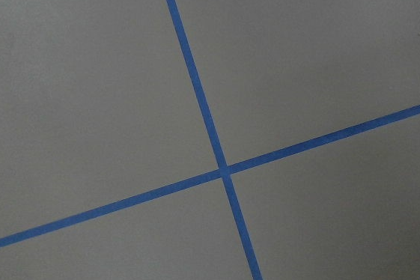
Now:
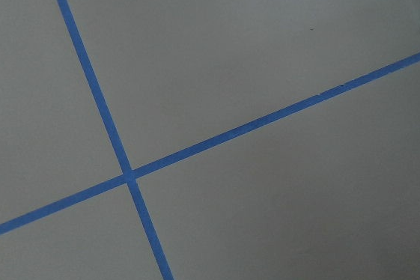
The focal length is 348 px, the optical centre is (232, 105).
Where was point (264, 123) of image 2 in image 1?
[360, 131]
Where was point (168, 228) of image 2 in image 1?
[258, 224]
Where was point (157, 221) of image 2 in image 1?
[248, 217]
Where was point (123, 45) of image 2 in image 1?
[225, 45]
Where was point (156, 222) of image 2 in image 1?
[248, 217]
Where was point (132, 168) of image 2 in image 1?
[228, 164]
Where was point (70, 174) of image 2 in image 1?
[171, 165]
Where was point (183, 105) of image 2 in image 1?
[279, 107]
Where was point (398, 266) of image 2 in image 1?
out of view
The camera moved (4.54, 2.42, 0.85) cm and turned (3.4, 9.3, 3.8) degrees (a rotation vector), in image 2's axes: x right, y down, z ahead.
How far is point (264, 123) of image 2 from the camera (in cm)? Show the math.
Same point in image 1: (360, 131)
Lens distortion: small
With the camera's turn undone = (360, 131) rotated by (-3.4, -9.3, -3.8) degrees = (302, 144)
Disparity in x = 302 - 264 = 38 px
Pixels from centre = 302 - 232 = 70 px
Depth = (focal length * move right - pixels from centre * move ahead) / disparity = (348 * 4.54 - 70 * 0.85) / 38 = (1579.92 - 59.5) / 38 = 1520.42 / 38 = 40.0 cm
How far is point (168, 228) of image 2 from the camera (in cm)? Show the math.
Same point in image 1: (258, 224)
Lens distortion: small
With the camera's turn undone = (258, 224) rotated by (-3.4, -9.3, -3.8) degrees = (210, 247)
Disparity in x = 210 - 168 = 42 px
Pixels from centre = 210 - 232 = -22 px
Depth = (focal length * move right - pixels from centre * move ahead) / disparity = (348 * 4.54 - (-22) * 0.85) / 42 = (1579.92 - (-18.7)) / 42 = 1598.62 / 42 = 38.1 cm
